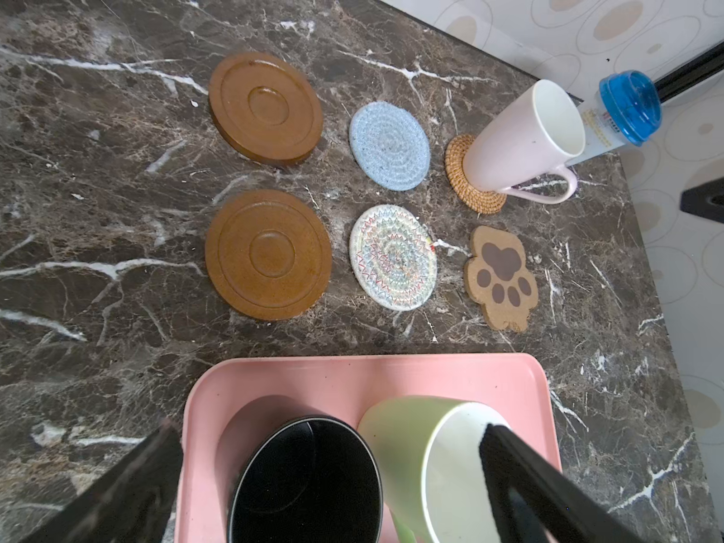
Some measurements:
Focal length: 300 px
Of the two ends of the x-interval covering the pale pink mug at column 533, row 138 and the black mug at column 297, row 476, which, left or right, is set by the black mug at column 297, row 476?
[a] right
[b] left
Answer: [b]
A card covers exactly one half of the image, right or left. Which half must it be if the paw coaster at column 500, row 281 is hidden?
[a] right
[b] left
Answer: [a]
Gust hitting the rattan coaster at column 482, row 200 on its outward-facing side: would it move right or left in the photo?
[a] left
[b] right
Answer: [a]
